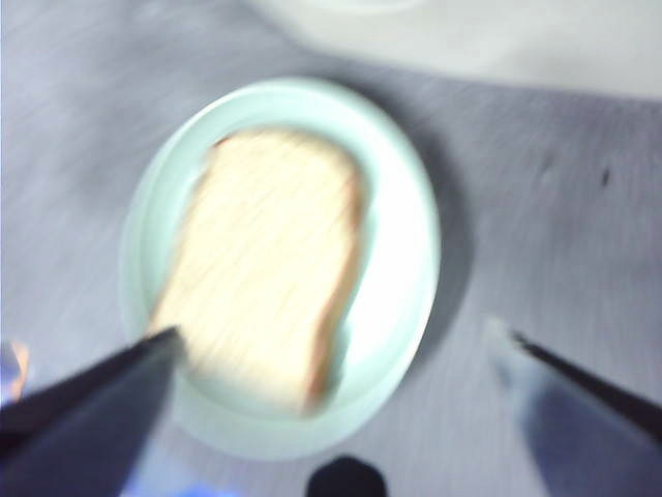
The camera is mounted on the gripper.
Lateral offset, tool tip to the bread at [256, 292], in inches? 1.8 inches left or so.
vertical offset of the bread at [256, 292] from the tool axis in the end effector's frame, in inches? In the gripper's frame, the vertical correction needed to align with the bread at [256, 292] is 1.7 inches down.
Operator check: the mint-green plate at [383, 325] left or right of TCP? I'm going with right.
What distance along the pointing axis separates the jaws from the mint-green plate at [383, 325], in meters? About 0.098 meters.
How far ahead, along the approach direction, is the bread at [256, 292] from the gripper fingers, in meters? 0.116 meters ahead.
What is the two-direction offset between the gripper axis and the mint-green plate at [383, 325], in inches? The gripper should go 0.9 inches right and 2.1 inches down.
